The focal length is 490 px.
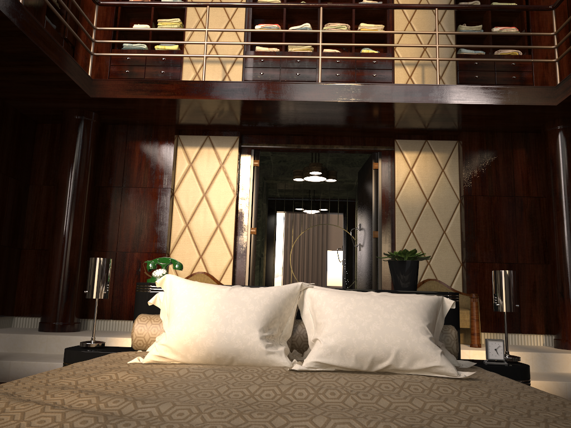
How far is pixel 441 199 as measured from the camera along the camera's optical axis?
181 inches

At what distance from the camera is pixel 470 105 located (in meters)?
4.01

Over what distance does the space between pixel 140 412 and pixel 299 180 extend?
4.89 metres

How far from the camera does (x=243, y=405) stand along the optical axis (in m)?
1.04

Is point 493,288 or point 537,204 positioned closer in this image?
point 493,288

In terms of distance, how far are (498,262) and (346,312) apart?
3.29m

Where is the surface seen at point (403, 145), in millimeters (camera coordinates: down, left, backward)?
(-650, -1123, -4707)

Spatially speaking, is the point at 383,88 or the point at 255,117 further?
the point at 255,117

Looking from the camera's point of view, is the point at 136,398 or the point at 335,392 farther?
the point at 335,392

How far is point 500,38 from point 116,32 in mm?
3975

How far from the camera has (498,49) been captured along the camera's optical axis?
524 cm

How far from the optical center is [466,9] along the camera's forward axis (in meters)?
4.18

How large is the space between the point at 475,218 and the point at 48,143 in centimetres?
407

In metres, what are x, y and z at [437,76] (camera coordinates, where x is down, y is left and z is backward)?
(-1.13, -1.25, -4.08)

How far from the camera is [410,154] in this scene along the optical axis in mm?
4691

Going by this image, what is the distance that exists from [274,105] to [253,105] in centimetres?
17

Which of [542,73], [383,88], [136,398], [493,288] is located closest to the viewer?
[136,398]

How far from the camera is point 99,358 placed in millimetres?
1746

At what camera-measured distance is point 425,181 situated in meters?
4.64

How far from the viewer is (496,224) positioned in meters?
4.46

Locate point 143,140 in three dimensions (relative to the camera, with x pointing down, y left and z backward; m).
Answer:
(-0.70, 1.36, -4.71)

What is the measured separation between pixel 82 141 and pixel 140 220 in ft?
2.82

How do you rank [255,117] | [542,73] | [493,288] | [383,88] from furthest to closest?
1. [542,73]
2. [255,117]
3. [383,88]
4. [493,288]
